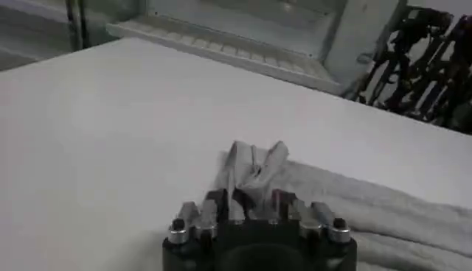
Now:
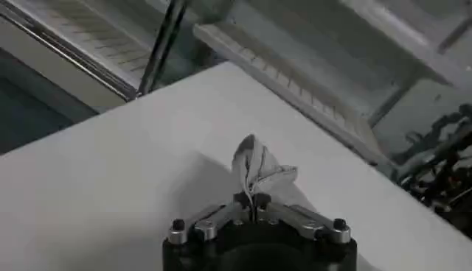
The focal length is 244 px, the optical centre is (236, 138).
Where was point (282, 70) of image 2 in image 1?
[213, 40]
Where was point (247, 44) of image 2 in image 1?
[172, 28]
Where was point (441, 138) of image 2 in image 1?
[390, 50]
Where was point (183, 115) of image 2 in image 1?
[54, 84]
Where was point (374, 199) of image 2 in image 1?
[304, 110]
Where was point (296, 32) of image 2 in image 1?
[216, 0]
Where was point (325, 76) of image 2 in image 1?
[261, 32]
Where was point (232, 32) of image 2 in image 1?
[154, 21]
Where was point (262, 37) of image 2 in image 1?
[186, 17]
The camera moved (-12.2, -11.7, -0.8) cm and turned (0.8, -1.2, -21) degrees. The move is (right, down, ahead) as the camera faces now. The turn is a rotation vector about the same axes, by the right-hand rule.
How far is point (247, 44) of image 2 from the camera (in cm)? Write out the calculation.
Same point in image 1: (172, 28)
Lens distortion: small
Without the rotation = (172, 28) rotated by (-0.8, 1.2, 21) degrees = (220, 18)
Parallax in x = 220 - 247 = -27 px
Pixels from centre = 220 - 236 = -16 px
Depth = (focal length * move right - pixels from centre * move ahead) / parallax = (244 * (-12.2) - (-16) * (-0.8)) / (-27) = (-2976.8 - 12.8) / (-27) = -2989.6 / (-27) = 110.7 cm
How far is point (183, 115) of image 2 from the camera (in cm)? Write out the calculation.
Same point in image 1: (54, 84)
Lens distortion: small
Without the rotation = (54, 84) rotated by (-0.8, 1.2, 21) degrees = (93, 29)
Parallax in x = 93 - 183 = -90 px
Pixels from centre = 93 - 236 = -143 px
Depth = (focal length * move right - pixels from centre * move ahead) / parallax = (244 * (-12.2) - (-143) * (-0.8)) / (-90) = (-2976.8 - 114.4) / (-90) = -3091.2 / (-90) = 34.3 cm
